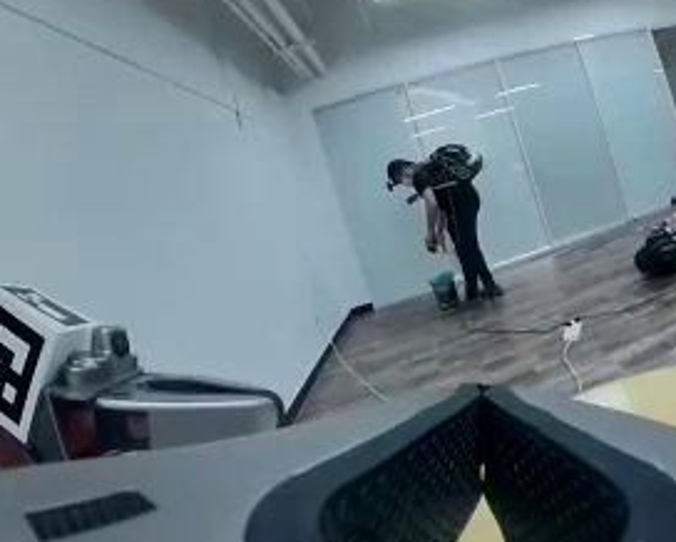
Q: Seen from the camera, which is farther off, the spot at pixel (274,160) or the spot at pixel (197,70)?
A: spot at pixel (274,160)
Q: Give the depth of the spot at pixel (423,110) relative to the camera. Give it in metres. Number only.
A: 3.89
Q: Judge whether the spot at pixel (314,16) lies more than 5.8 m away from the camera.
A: no
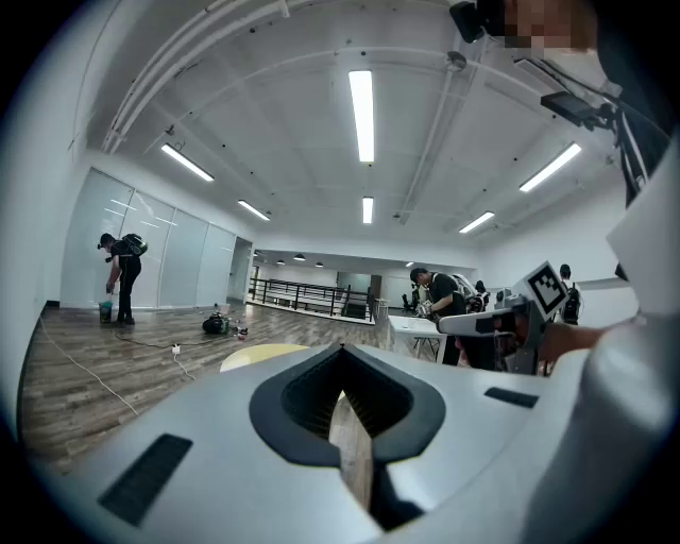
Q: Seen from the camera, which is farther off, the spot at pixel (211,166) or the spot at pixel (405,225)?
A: spot at pixel (405,225)
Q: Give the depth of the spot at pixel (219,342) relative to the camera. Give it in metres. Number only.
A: 2.01
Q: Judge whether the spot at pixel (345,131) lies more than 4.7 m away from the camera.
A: no
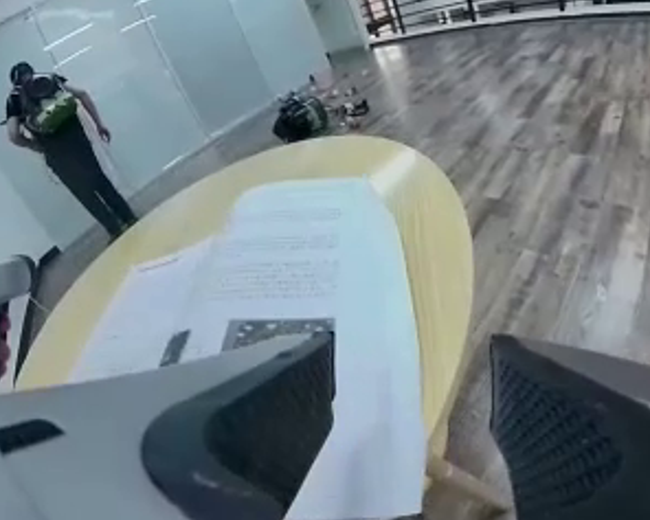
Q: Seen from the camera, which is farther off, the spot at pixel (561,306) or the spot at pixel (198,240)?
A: spot at pixel (561,306)
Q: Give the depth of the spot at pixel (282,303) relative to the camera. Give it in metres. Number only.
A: 0.28
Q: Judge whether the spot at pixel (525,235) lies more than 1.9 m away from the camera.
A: no
